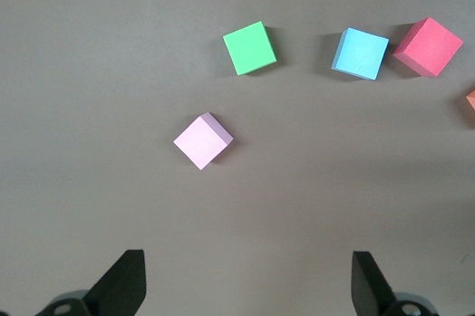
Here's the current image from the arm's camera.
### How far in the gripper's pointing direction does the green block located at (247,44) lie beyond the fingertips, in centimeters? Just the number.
36.1

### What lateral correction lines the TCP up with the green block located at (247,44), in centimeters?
left 2.3

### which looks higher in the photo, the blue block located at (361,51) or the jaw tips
the blue block located at (361,51)

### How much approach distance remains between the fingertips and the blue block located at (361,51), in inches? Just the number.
14.0

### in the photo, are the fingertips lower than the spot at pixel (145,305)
no

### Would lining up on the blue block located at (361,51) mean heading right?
yes

